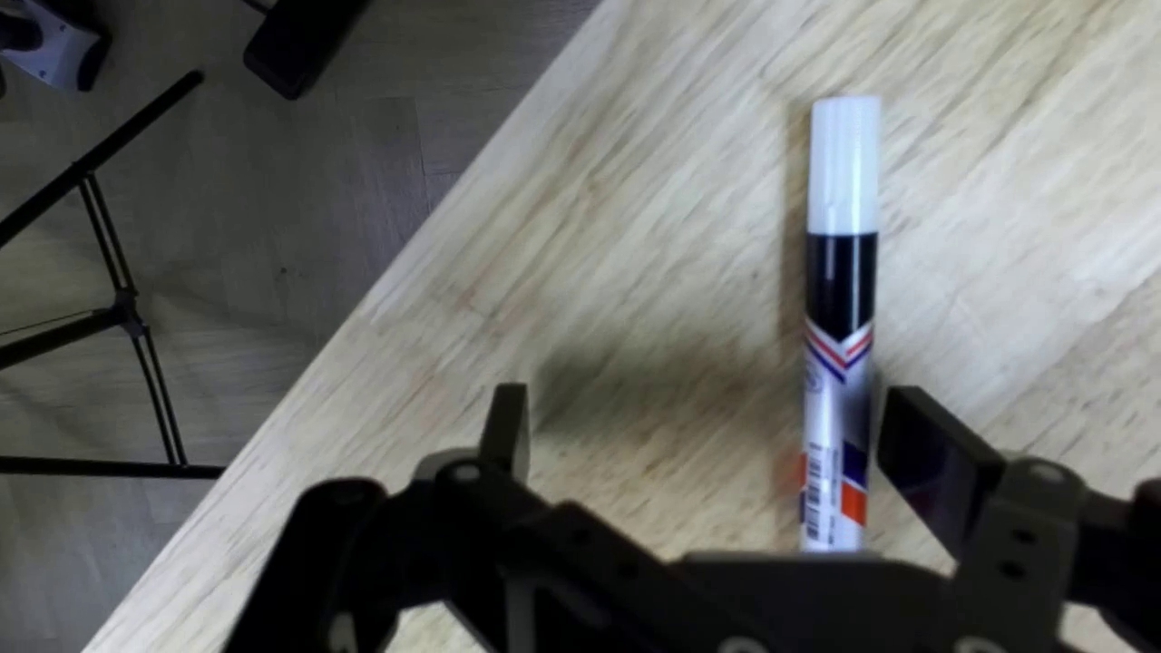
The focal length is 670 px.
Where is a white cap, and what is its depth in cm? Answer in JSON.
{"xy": [844, 116], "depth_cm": 13.8}
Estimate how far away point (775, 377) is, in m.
0.165
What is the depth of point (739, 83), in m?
0.147
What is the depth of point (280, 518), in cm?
17.4
